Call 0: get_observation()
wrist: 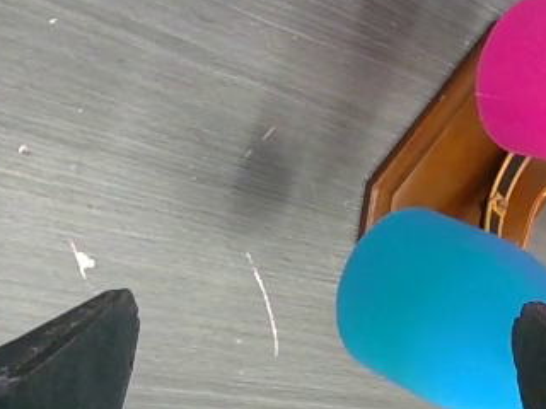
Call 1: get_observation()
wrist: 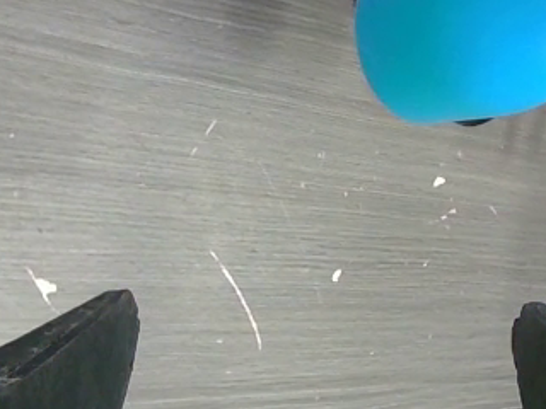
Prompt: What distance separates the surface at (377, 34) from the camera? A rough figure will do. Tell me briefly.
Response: 28 centimeters.

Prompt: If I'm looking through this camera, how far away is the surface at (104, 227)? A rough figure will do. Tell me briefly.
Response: 38 centimeters.

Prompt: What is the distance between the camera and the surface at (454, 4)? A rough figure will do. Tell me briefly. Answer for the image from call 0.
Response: About 43 centimeters from the camera.

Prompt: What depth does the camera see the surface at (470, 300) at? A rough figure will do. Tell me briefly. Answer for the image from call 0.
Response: The depth is 26 centimeters.

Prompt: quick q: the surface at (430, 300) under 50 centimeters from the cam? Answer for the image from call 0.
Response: yes

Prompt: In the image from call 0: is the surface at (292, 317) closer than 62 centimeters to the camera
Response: yes

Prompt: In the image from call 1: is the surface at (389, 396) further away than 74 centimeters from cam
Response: no

